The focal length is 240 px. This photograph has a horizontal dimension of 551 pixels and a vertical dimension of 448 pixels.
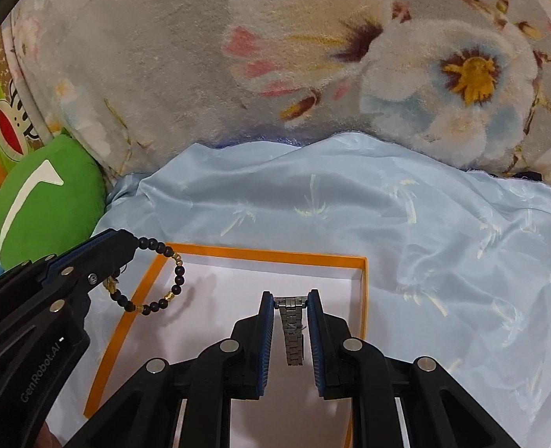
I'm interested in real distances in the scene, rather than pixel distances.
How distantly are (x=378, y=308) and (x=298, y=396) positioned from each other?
0.319 ft

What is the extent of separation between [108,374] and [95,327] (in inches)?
2.93

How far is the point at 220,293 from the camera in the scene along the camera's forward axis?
221 mm

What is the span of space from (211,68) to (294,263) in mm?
233

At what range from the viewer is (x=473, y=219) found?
0.17 meters

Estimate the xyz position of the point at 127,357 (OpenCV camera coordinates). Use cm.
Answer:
(-14.5, 12.3, 17.4)

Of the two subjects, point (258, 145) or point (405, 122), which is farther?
point (258, 145)

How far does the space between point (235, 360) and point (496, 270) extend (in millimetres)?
226

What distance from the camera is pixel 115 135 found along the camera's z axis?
1.109 feet

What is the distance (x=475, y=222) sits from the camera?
168 mm

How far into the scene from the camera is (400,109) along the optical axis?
0.716ft

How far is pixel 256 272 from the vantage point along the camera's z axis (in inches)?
9.04

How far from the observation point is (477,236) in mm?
163

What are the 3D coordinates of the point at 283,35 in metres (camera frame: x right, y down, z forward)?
(0.004, -0.185, 0.185)

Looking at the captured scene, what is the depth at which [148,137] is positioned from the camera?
330 millimetres

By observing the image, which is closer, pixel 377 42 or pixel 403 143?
pixel 377 42

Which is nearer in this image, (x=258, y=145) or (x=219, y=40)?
(x=219, y=40)

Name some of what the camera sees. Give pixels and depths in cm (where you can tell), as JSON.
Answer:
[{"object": "silver metal link watch band", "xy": [293, 328]}, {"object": "white floor", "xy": [237, 303], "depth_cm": 21.0}]
